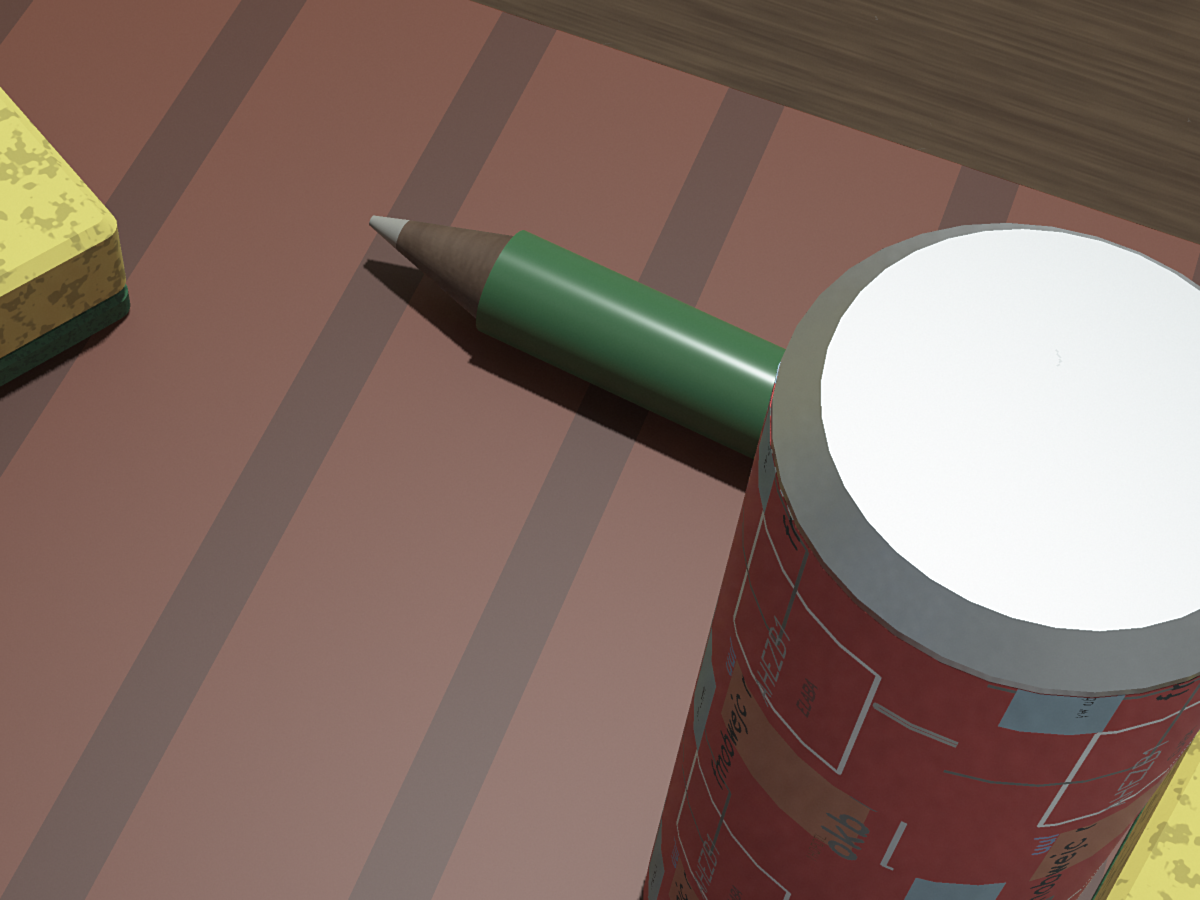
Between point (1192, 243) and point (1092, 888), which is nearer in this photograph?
point (1092, 888)

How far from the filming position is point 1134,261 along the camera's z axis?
213mm

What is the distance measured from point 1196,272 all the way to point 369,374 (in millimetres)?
149

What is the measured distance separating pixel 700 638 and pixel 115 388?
0.105 meters

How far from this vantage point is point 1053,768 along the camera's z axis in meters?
0.204

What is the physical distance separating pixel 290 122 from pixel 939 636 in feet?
0.749

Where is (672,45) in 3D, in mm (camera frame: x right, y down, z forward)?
(42, -236, 1258)

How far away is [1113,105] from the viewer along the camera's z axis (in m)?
1.260

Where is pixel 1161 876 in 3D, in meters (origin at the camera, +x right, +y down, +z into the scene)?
(0.075, 0.057, 0.287)

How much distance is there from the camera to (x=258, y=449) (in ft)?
1.149

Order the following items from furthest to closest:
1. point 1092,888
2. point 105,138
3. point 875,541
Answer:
1. point 105,138
2. point 1092,888
3. point 875,541

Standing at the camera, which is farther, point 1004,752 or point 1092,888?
point 1092,888

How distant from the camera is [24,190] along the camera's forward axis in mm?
344

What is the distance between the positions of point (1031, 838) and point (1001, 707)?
0.099 feet

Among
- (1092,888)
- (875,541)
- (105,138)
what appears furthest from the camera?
(105,138)

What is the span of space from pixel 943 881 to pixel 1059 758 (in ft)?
0.104

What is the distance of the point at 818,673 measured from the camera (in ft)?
0.682

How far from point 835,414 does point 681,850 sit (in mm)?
90

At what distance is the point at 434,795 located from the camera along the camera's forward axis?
0.320 metres

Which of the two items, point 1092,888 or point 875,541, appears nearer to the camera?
point 875,541

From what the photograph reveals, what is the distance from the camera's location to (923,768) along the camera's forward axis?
0.683ft

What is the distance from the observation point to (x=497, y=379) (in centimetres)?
36.2

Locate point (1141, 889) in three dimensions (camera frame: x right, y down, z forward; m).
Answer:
(0.072, 0.058, 0.285)
